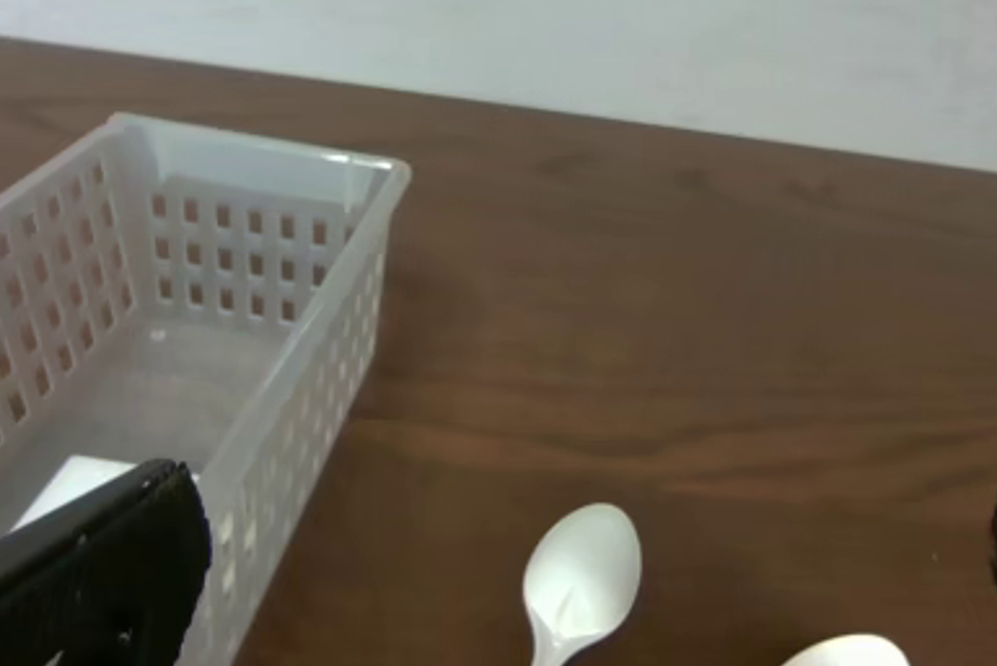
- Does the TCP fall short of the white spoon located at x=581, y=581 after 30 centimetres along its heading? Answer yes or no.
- no
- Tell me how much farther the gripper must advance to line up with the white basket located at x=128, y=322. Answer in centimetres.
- 23.2 centimetres
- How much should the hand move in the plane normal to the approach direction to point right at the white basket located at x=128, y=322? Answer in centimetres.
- left: 19.5 centimetres and down: 11.7 centimetres
